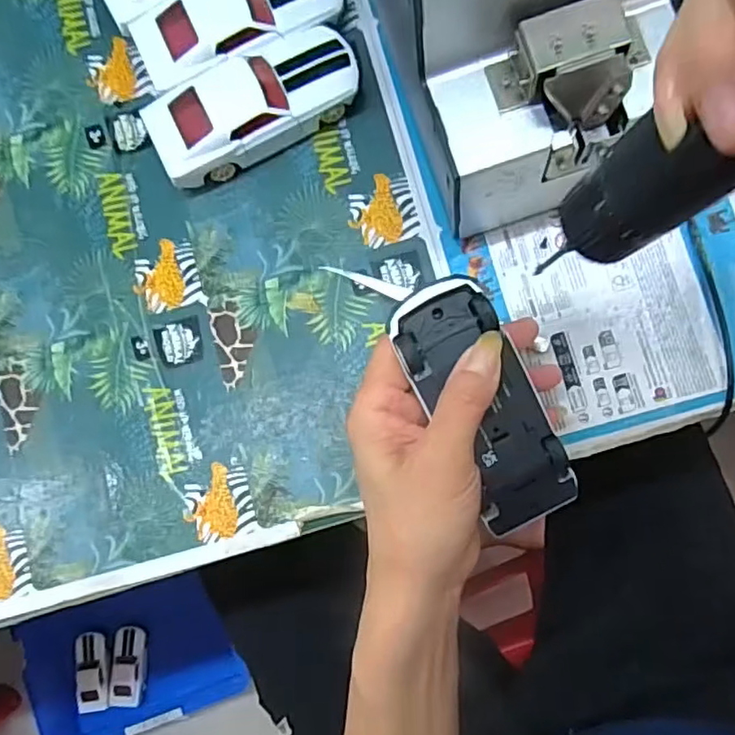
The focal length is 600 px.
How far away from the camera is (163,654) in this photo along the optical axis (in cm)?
108.0

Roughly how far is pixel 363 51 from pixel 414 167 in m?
0.087

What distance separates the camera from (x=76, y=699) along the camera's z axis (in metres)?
1.054

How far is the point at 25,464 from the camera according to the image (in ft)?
1.249

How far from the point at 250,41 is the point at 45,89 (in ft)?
0.489

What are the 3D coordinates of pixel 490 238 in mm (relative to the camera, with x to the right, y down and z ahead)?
(74, -76, 362)

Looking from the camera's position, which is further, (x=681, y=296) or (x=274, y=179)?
(x=274, y=179)

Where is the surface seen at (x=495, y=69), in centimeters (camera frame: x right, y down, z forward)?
(6.2, -14.0, 29.3)

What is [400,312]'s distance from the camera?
0.289 meters

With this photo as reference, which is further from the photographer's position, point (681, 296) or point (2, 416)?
point (2, 416)

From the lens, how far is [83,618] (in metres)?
1.076

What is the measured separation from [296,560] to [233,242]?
1.031 feet

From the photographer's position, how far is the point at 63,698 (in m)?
1.050

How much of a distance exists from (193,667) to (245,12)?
1.065m

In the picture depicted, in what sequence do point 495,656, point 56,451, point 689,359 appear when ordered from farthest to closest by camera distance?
1. point 495,656
2. point 56,451
3. point 689,359

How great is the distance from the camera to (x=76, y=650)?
1066mm

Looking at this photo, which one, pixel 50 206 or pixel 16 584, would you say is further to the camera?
pixel 50 206

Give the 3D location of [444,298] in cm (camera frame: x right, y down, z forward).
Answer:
(3.7, -3.2, 28.8)

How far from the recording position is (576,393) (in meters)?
0.340

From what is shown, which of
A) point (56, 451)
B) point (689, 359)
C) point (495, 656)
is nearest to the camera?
point (689, 359)

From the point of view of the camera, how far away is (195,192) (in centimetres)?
39.6

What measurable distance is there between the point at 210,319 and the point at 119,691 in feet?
3.212

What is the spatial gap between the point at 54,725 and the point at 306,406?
103.7 cm
